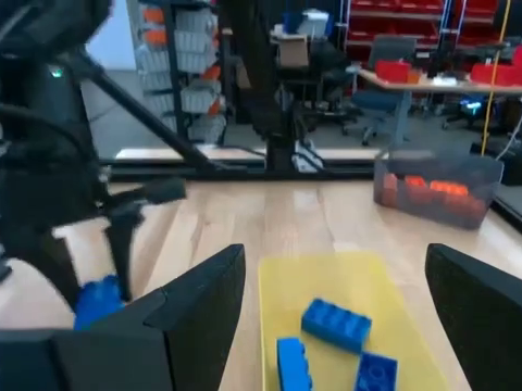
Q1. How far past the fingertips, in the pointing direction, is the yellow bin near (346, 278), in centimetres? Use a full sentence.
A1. The axial distance from the jaws to the yellow bin near (346, 278) is 22.4 cm.

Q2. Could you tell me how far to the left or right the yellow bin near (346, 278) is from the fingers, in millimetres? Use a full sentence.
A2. Lining my fingers up with the yellow bin near (346, 278) takes a sideways move of 37 mm to the right.

